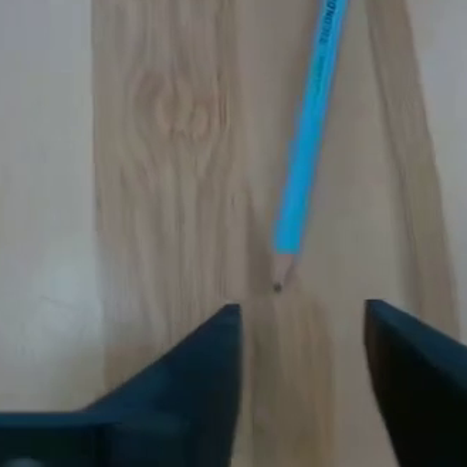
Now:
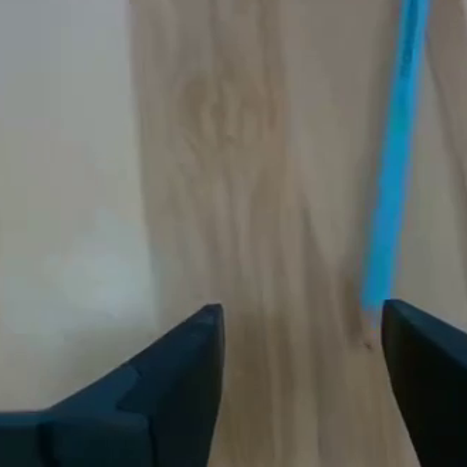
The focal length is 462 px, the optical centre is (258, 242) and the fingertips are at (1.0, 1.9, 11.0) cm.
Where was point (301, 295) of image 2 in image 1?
[242, 285]
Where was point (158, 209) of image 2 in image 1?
[108, 205]
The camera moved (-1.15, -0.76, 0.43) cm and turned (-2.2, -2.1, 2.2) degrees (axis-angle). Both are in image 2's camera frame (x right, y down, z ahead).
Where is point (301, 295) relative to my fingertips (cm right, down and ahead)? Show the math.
Match in image 1: (242, 285)
Lens distortion: small
Without the rotation = (242, 285) rotated by (2.2, 2.1, -2.2) degrees = (260, 267)
Disparity in x = 260 - 301 = -41 px
Pixels from centre = 260 - 258 = 2 px
Depth = (focal length * move right - pixels from centre * move ahead) / disparity = (462 * (-1.15) - 2 * 0.43) / (-41) = (-531.3 - 0.86) / (-41) = -532.16 / (-41) = 13.0 cm
Right of the camera = (x - centre x) * depth / focal length = (301 - 258) * 13.0 / 462 = 1.2 cm
Down from the camera = (y - centre y) * depth / focal length = (295 - 242) * 13.0 / 462 = 1.5 cm
From the fingertips = (right, down, depth) - fingertips = (1.2, 1.5, 13.0) - (1.0, 1.9, 11.0) = (0.2, -0.4, 2.0) cm
Between the fingers? no
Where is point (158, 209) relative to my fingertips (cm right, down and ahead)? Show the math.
Match in image 1: (108, 205)
Lens distortion: small
Without the rotation = (108, 205) rotated by (2.2, 2.1, -2.2) degrees = (124, 193)
Disparity in x = 124 - 158 = -34 px
Pixels from centre = 124 - 258 = -134 px
Depth = (focal length * move right - pixels from centre * move ahead) / disparity = (462 * (-1.15) - (-134) * 0.43) / (-34) = (-531.3 - (-57.62)) / (-34) = -473.68 / (-34) = 13.9 cm
Right of the camera = (x - centre x) * depth / focal length = (158 - 258) * 13.9 / 462 = -3.0 cm
Down from the camera = (y - centre y) * depth / focal length = (209 - 242) * 13.9 / 462 = -1.0 cm
From the fingertips = (right, down, depth) - fingertips = (-3.0, -1.0, 13.9) - (1.0, 1.9, 11.0) = (-4.0, -2.9, 2.9) cm
Between the fingers? no
